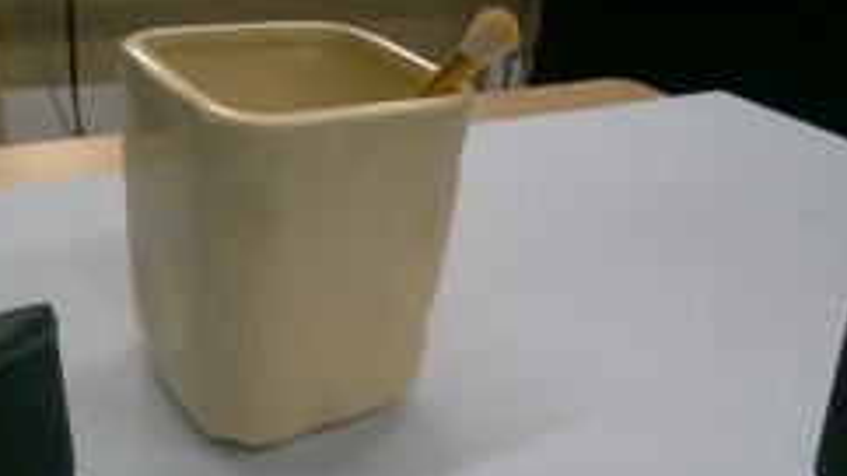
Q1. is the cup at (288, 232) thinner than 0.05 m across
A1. Nope

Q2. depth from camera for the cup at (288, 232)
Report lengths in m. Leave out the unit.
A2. 0.193

